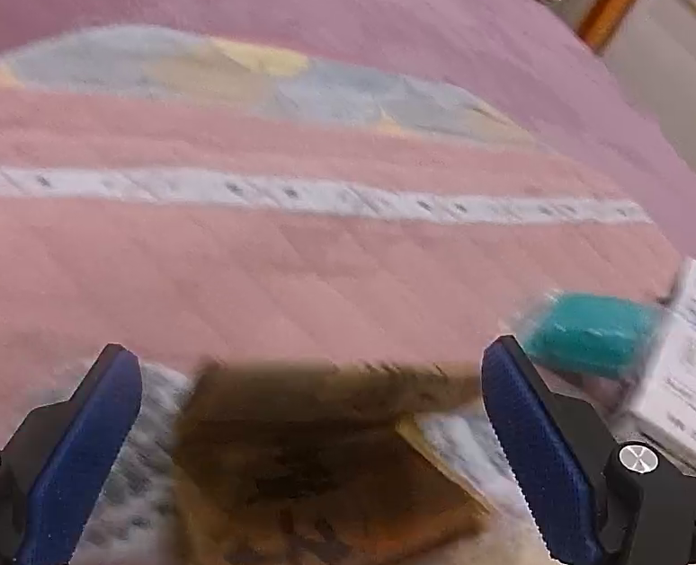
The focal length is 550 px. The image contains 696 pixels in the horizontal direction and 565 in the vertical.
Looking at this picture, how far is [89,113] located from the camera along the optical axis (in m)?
0.197

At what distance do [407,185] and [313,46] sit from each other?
55.4 centimetres

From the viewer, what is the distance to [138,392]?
0.365ft

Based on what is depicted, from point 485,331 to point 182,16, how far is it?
0.603 meters

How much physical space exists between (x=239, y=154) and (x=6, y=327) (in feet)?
0.391

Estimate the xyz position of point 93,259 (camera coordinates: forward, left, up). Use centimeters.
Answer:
(16.1, 8.0, 0.6)

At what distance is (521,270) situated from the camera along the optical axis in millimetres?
262

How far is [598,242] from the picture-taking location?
0.313 metres

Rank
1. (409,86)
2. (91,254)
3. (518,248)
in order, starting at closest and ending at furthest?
(91,254)
(518,248)
(409,86)

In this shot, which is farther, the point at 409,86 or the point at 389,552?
the point at 409,86

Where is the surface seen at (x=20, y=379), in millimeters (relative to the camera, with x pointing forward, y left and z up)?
(131, 88, -29)

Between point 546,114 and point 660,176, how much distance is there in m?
0.379

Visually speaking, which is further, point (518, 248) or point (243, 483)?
point (518, 248)

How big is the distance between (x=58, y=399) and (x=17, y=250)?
0.164 feet

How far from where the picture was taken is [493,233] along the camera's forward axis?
0.875 ft

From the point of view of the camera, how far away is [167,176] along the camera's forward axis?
194 millimetres

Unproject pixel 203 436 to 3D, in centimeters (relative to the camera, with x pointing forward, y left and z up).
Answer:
(13.5, 3.6, -4.0)

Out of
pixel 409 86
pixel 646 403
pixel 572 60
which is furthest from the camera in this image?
pixel 572 60

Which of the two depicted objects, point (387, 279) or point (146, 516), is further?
point (387, 279)

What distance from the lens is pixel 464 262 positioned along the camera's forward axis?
0.803ft

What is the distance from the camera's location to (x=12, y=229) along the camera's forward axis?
0.497ft

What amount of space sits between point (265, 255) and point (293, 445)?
74mm

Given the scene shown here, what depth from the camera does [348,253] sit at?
21.5 cm
